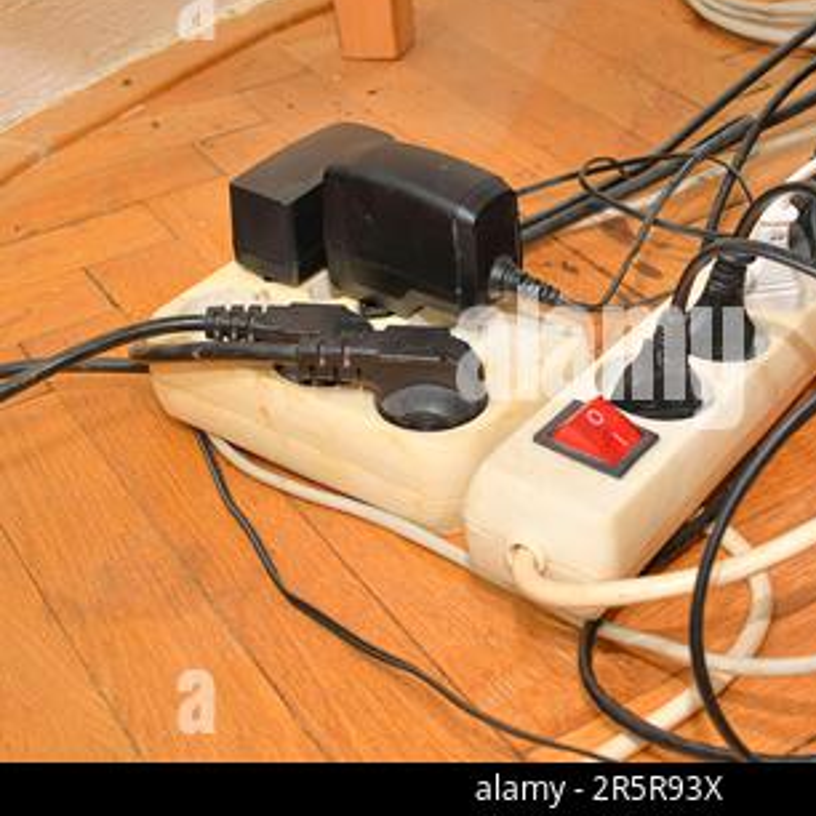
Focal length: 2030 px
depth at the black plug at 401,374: 746 mm
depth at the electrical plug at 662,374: 735 mm
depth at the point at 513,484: 701 mm
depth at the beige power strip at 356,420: 748 mm
